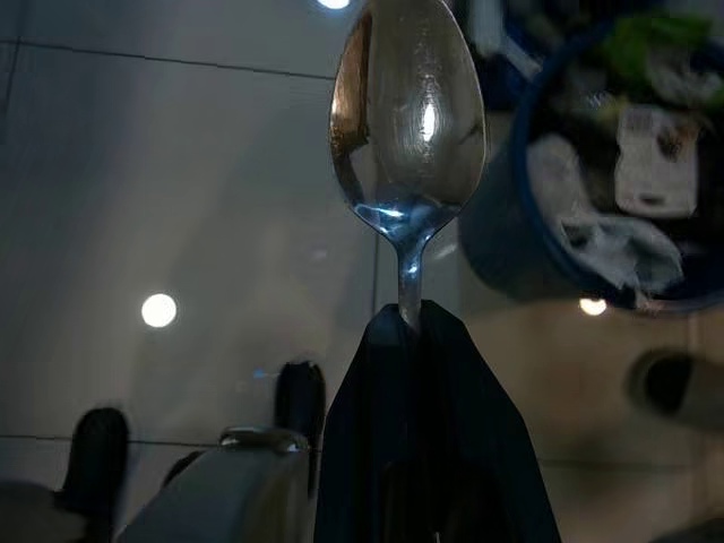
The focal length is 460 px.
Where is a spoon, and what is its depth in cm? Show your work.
Pixel: (408, 118)
Opposite edges: (335, 165), (482, 165)
Apparent span = 482 − 335 = 147 px
Real span ≈ 4.0 cm
Depth = focal length × real span ÷ apparent span = 460 × 4.0 ÷ 147 = 12.5 cm
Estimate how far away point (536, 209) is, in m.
0.426
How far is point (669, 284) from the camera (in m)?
0.439
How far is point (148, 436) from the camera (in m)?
0.626
